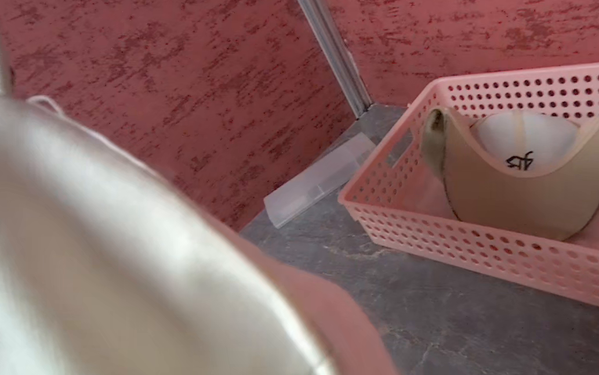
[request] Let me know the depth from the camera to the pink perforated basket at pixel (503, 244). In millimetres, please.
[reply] 320 millimetres
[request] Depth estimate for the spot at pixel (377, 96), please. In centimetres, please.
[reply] 85.4 centimetres
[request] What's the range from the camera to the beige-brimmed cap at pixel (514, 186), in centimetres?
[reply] 39.5 centimetres
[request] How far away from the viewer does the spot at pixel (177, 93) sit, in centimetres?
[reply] 73.7 centimetres
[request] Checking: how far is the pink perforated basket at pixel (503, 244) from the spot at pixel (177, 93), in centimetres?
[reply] 59.3 centimetres
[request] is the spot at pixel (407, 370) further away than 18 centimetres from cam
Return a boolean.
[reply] true
